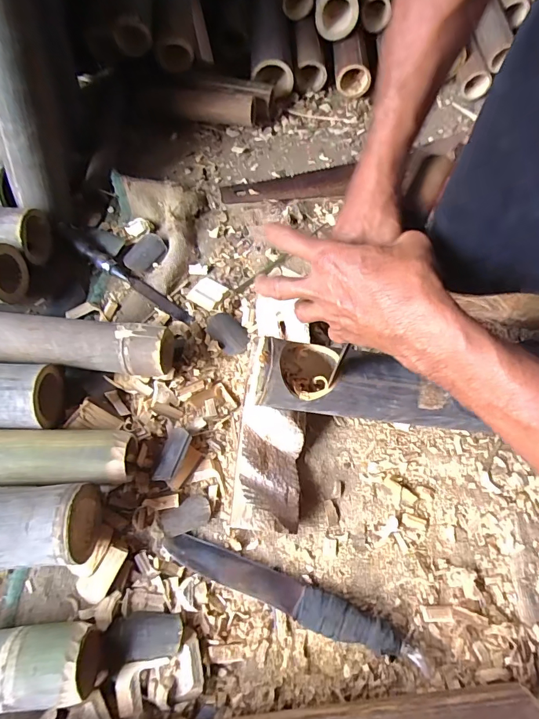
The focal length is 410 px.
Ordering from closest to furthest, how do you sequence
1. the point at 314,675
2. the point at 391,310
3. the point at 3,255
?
the point at 391,310 → the point at 314,675 → the point at 3,255

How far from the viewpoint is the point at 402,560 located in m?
0.443

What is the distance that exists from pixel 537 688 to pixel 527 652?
0.095ft

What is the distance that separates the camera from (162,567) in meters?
0.420

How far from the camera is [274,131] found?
70.9 centimetres

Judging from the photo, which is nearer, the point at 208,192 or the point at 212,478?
the point at 212,478

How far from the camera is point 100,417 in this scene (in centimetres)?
47.2

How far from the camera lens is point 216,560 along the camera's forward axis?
1.405ft

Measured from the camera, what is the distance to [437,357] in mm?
262

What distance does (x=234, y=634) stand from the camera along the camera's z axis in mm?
403

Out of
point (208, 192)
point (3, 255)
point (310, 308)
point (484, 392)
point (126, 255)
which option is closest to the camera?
point (484, 392)

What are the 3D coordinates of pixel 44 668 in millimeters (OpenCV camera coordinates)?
(-187, 257, 339)

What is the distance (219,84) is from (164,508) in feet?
2.212

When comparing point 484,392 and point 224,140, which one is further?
point 224,140

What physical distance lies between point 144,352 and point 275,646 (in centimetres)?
32.9

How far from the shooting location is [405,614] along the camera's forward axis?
422 millimetres

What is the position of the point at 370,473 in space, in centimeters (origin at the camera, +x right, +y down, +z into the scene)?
(11.9, 13.4, 48.1)

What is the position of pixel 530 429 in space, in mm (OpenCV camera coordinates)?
(150, 40, 234)

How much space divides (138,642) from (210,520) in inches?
4.91

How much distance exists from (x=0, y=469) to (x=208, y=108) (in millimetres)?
618

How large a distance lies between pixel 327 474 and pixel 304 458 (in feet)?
0.106

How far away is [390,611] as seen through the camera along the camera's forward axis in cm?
42.4
